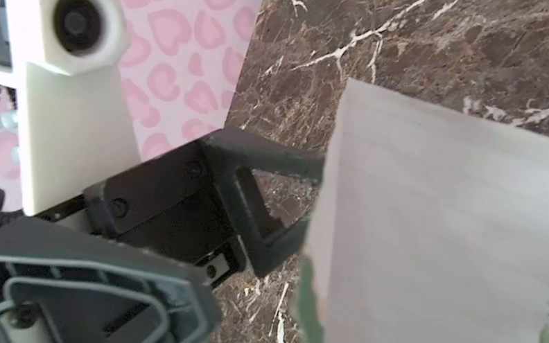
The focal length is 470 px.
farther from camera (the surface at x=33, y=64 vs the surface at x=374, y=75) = surface at x=374, y=75
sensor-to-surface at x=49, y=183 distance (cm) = 18
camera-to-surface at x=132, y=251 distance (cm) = 13
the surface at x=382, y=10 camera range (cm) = 52
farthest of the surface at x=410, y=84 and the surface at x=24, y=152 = surface at x=410, y=84
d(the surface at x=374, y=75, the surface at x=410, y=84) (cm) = 6
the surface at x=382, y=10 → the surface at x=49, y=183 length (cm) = 44
